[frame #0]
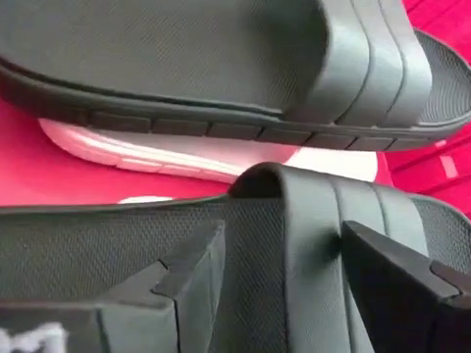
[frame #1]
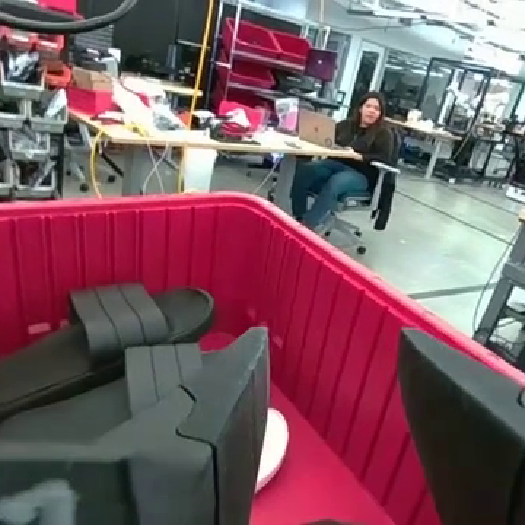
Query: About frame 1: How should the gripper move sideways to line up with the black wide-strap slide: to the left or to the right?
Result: Left.
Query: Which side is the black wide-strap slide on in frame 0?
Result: Right.
